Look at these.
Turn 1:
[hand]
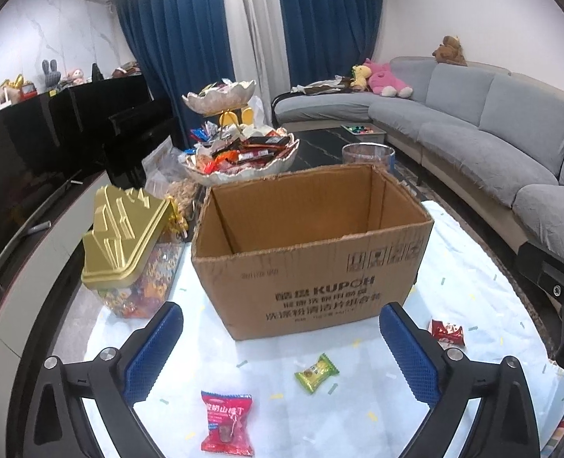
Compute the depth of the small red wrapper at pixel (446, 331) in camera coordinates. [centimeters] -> 22.7
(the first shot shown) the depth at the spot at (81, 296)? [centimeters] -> 91.0
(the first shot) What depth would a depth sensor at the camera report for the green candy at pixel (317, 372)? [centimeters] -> 22.8
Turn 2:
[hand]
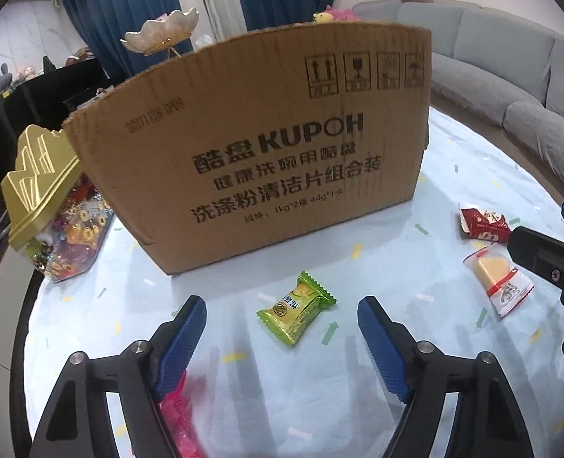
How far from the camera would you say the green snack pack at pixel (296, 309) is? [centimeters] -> 13.9
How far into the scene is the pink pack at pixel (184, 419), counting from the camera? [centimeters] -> 10.5
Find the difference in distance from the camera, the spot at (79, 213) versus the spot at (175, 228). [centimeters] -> 6.2
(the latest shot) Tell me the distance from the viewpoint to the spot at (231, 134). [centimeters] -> 11.8
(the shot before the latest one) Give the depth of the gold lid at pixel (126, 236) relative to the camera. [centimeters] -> 30.2
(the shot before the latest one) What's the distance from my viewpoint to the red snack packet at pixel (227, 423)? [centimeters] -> 17.7
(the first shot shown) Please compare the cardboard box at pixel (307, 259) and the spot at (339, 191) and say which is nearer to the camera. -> cardboard box at pixel (307, 259)
